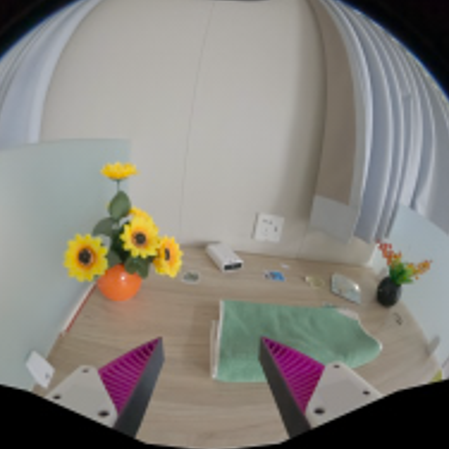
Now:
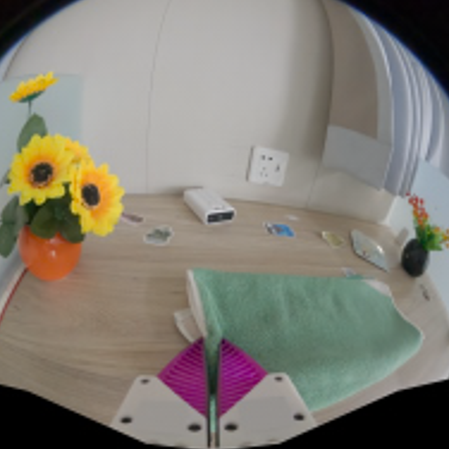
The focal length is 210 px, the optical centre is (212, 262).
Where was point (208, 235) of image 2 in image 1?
[224, 279]
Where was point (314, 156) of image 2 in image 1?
[303, 218]
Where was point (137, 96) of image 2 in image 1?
[175, 168]
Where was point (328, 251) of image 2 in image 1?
[309, 291]
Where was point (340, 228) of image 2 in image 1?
[323, 272]
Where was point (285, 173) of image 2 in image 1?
[281, 232]
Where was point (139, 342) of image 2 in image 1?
[185, 339]
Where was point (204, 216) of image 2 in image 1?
[221, 265]
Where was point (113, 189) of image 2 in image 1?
[176, 251]
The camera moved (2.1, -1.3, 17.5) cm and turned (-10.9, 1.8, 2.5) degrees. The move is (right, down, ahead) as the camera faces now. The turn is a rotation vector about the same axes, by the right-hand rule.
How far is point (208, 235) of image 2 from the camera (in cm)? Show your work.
Match in image 1: (224, 279)
Lens distortion: small
With the camera's turn undone = (224, 279) rotated by (10.9, -1.8, -2.5) degrees = (217, 239)
Disparity in x = 217 - 208 = 9 px, too small to triangulate
Estimated depth ≈ 36.3 cm
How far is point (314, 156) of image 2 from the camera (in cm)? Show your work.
Match in image 1: (303, 218)
Lens distortion: too large to triangulate
Estimated depth ≈ 42.4 cm
